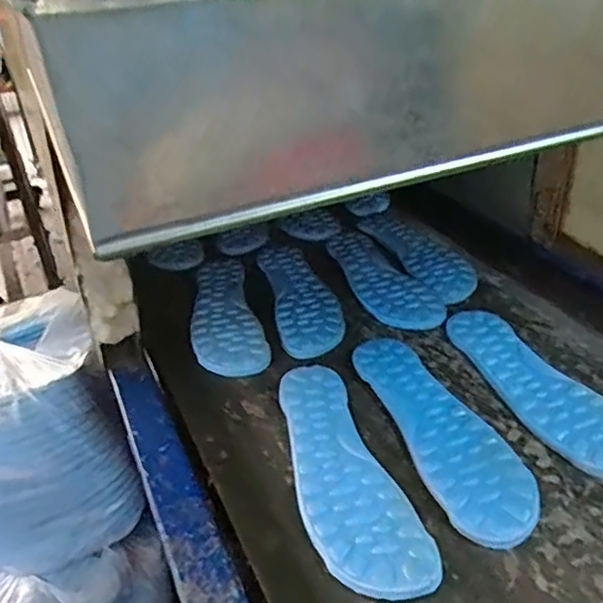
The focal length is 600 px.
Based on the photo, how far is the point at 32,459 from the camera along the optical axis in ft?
2.42

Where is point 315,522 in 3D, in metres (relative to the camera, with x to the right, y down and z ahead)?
(0.011, 0.170, 0.466)

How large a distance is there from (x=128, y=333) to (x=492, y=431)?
36.4 cm

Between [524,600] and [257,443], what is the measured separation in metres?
0.25

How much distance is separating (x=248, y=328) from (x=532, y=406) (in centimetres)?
30.8

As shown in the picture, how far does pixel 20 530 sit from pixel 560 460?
643 mm

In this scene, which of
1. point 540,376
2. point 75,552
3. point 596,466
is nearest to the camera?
point 596,466

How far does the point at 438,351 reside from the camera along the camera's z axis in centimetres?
64.3

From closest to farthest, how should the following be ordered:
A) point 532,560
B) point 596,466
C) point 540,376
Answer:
1. point 532,560
2. point 596,466
3. point 540,376

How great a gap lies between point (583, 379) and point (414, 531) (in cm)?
26.0

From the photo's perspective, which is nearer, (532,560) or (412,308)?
(532,560)

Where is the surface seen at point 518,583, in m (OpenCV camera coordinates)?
(0.152, 0.198, 0.424)

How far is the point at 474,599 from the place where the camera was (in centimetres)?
41.8

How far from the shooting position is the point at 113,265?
0.58 m

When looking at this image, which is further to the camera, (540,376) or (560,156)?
(560,156)

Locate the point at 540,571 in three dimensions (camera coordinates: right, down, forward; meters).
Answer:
(0.170, 0.192, 0.430)

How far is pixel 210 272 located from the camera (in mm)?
787

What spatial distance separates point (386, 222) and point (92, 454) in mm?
511

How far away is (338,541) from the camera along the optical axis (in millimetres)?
451

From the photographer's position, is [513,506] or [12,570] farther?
[12,570]

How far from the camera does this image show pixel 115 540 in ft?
2.61

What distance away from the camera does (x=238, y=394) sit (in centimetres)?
60.7

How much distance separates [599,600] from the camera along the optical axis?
411mm
